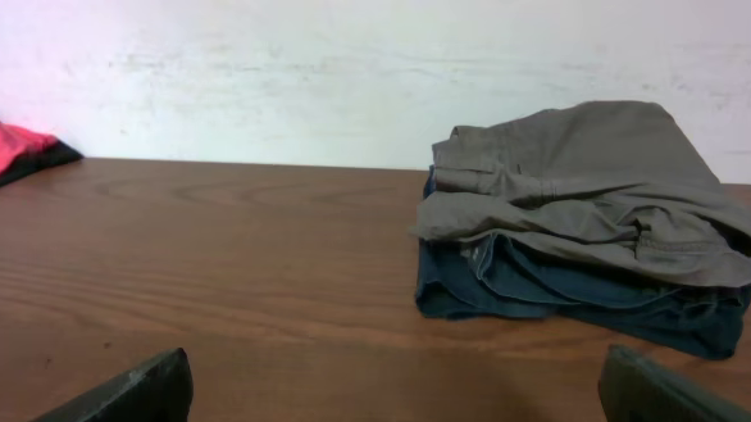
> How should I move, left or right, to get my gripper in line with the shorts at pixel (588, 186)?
right
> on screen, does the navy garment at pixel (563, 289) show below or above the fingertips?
above
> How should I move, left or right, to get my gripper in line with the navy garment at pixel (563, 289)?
right
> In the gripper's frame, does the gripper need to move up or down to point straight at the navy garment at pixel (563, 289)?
down
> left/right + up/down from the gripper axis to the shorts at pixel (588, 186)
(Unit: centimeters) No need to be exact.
15 cm to the right, 3 cm down
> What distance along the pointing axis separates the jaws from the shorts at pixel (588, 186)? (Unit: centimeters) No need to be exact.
23 cm
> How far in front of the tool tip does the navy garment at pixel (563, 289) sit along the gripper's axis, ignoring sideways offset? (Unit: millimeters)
204 mm
